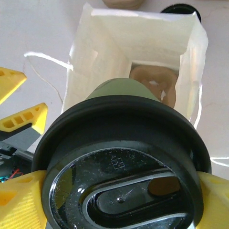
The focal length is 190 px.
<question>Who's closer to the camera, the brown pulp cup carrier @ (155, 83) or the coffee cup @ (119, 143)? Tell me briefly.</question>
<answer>The coffee cup is closest.</answer>
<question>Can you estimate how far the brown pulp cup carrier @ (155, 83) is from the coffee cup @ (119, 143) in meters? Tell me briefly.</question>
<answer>Somewhere around 0.352 metres.</answer>
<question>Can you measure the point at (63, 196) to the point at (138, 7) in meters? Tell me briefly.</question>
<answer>They're about 0.438 metres apart.</answer>
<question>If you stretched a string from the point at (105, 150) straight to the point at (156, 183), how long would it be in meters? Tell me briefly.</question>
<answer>Somewhere around 0.029 metres.</answer>
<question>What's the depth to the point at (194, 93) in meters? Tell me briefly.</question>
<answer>0.174 metres from the camera.</answer>
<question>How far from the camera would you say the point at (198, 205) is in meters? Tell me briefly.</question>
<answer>I'd say 0.077 metres.</answer>
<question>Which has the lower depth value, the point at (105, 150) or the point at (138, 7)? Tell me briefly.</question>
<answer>Should be the point at (105, 150).</answer>
